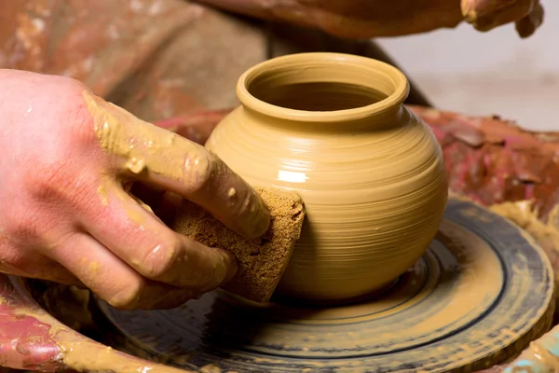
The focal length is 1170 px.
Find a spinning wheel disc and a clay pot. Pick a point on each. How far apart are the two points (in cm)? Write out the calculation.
Spinning wheel disc: pixel (383, 329), depth ≈ 51.4 cm
Clay pot: pixel (338, 167), depth ≈ 50.3 cm
Gap across the image ≈ 7.4 cm
Depth gap = 51.4 - 50.3 = 1.1 cm
Straight-line distance = √(gap across the image² + depth gap²) = √(7.4² + 1.1²) = 7.5 cm
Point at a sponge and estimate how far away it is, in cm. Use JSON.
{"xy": [246, 250], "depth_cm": 49.7}
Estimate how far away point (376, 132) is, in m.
0.51
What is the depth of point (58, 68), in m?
0.74
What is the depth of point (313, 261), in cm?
51.0
